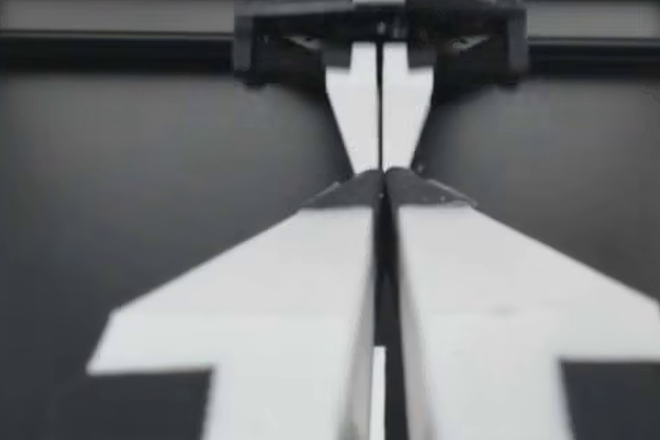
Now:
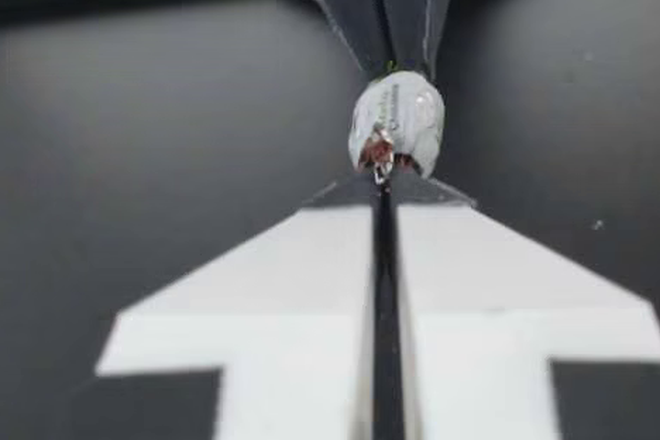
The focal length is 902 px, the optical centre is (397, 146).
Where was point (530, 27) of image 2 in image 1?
[478, 127]
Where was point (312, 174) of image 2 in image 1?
[297, 211]
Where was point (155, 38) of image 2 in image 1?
[176, 97]
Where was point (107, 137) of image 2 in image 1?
[133, 166]
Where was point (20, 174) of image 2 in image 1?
[59, 184]
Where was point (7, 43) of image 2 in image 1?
[49, 84]
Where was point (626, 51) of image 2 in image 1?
[549, 153]
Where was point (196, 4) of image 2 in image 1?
[211, 75]
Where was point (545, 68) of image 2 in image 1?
[485, 158]
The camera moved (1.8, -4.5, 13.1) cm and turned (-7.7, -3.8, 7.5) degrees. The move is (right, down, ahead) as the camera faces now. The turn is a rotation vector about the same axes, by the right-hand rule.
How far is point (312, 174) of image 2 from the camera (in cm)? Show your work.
In image 1: (297, 211)
Lens distortion: small
With the camera's turn undone = (297, 211) rotated by (7.7, 3.8, -7.5) degrees = (359, 98)
Disparity in y = 98 - 174 = -76 px
Pixels from centre = 98 - 146 = -48 px
Depth = (focal length × move down - pixels from centre × move ahead) / disparity = (902 × (-4.5) - (-48) × 13.1) / (-76) = (-4059 - (-628.8)) / (-76) = -3430.2 / (-76) = 45.1 cm
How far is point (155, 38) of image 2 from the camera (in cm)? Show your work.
In image 1: (176, 97)
Lens distortion: small
With the camera's turn undone = (176, 97) rotated by (7.7, 3.8, -7.5) degrees = (223, 1)
Disparity in x = 223 - 155 = 68 px
Pixels from centre = 223 - 397 = -174 px
Depth = (focal length × move right - pixels from centre × move ahead) / disparity = (902 × 1.8 - (-174) × 13.1) / 68 = (1623.6 - (-2279.4)) / 68 = 3903 / 68 = 57.4 cm
